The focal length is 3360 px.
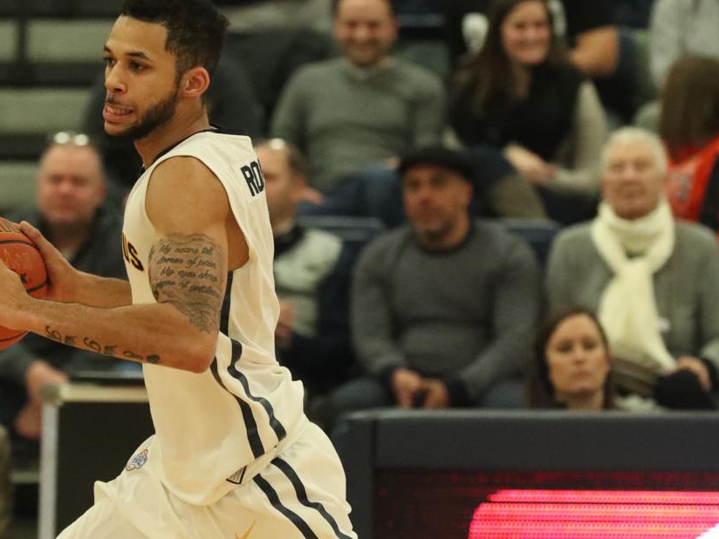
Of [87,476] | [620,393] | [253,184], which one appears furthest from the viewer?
[620,393]

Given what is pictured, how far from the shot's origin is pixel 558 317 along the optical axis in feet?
39.0

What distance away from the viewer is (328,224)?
570 inches

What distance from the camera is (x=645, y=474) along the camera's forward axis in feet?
27.2

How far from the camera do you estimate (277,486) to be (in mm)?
7264

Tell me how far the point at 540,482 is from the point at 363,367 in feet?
17.0

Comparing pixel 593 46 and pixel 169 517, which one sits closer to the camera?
pixel 169 517

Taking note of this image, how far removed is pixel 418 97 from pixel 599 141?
3.29 ft

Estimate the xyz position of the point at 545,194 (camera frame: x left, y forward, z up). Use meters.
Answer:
(-0.84, 15.14, 0.34)

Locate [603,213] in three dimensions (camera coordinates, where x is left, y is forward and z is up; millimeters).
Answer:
(-974, 13432, 225)

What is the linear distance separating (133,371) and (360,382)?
6.13 ft

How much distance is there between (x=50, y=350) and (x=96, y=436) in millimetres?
2943

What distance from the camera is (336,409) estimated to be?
12719 millimetres

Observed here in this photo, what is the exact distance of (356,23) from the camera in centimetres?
1566

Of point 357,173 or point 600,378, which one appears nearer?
point 600,378

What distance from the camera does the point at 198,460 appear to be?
23.8 feet

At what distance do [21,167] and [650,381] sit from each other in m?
5.30

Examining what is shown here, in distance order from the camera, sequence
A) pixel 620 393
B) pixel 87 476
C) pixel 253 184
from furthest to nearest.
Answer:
pixel 620 393 > pixel 87 476 > pixel 253 184

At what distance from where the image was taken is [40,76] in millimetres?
17412

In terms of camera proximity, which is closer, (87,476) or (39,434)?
(87,476)

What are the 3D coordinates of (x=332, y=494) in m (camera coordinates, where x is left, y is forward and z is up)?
(0.06, 7.38, -0.50)

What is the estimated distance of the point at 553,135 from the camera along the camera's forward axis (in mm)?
15188

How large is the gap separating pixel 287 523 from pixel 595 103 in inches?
327
